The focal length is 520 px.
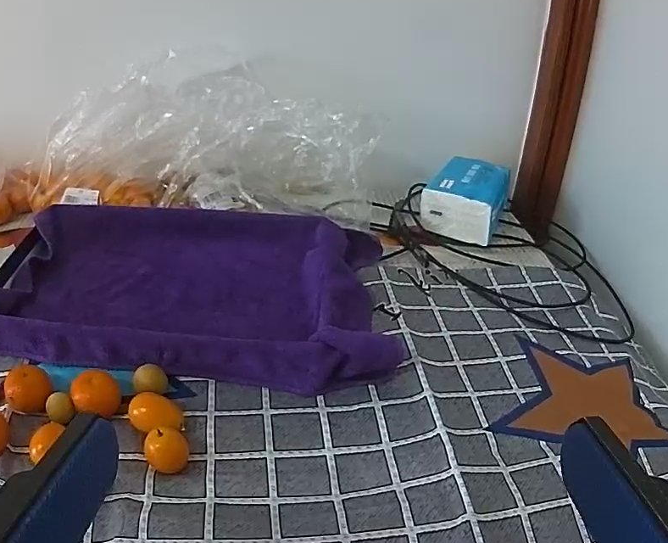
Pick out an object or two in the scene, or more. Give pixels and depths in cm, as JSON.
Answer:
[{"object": "purple towel", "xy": [178, 285], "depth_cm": 49.9}, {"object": "blue-white box", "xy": [466, 200], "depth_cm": 59.7}]

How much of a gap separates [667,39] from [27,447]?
2.412 ft

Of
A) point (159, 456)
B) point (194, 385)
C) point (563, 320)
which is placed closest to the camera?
point (159, 456)

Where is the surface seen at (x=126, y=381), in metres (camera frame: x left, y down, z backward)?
(0.167, 0.089, -0.393)

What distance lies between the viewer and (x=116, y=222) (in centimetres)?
55.0

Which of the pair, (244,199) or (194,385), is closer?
(194,385)

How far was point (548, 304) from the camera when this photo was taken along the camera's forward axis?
52.9 centimetres

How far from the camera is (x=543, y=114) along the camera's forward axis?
69.1 centimetres

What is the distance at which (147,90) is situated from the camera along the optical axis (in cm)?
59.1

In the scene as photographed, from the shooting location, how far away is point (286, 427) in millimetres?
375

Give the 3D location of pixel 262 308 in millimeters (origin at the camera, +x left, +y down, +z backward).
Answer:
(67, 34, -483)

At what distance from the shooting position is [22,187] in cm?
59.9

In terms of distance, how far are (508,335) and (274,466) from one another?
0.26m

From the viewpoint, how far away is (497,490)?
327 millimetres

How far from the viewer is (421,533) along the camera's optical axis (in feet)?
0.99

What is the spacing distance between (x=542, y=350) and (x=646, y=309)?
197 millimetres

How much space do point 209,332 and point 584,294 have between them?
414 mm
